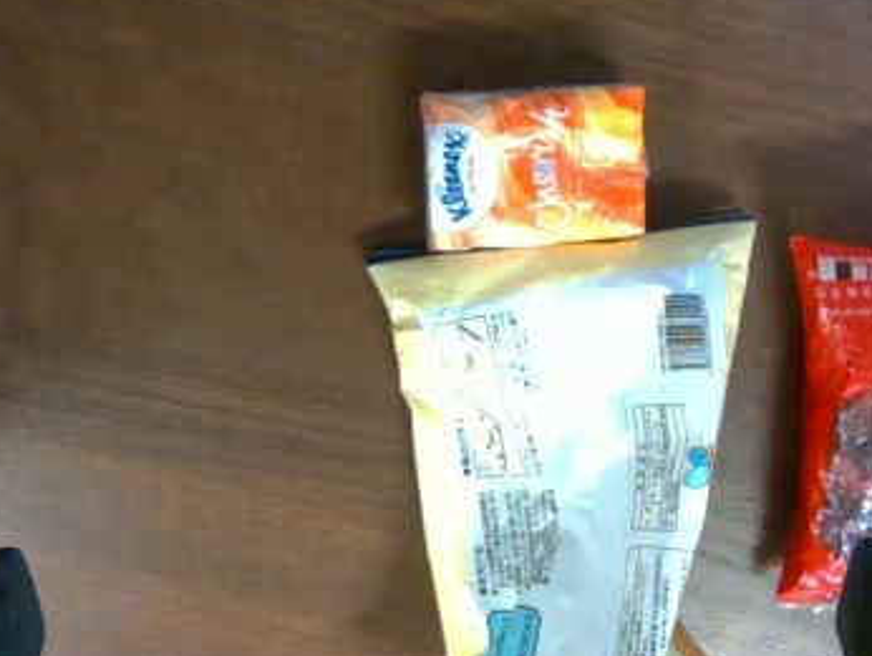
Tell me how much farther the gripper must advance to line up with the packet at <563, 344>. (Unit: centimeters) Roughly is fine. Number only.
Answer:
17
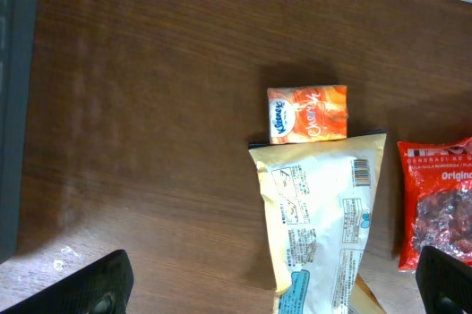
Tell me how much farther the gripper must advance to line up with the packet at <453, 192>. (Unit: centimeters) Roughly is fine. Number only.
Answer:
17
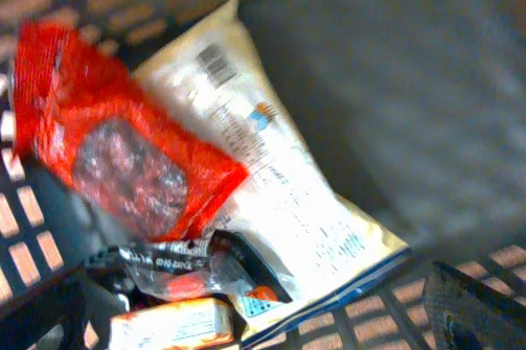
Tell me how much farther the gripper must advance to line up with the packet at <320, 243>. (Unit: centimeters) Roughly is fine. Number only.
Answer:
10
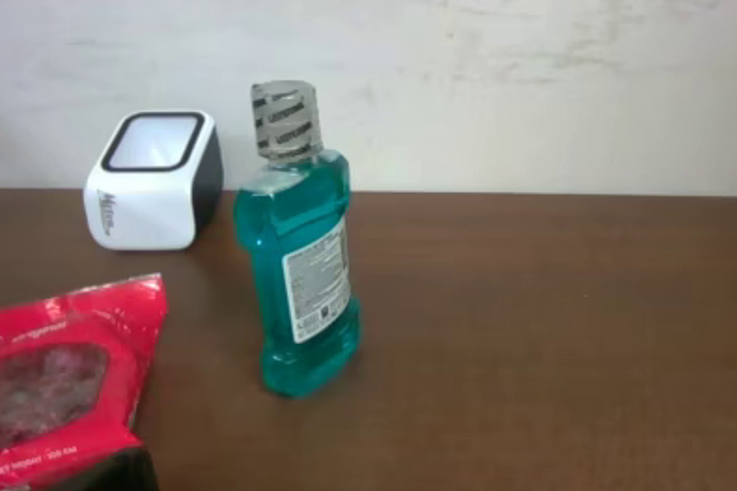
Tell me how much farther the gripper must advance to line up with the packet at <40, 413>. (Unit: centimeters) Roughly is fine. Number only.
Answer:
17
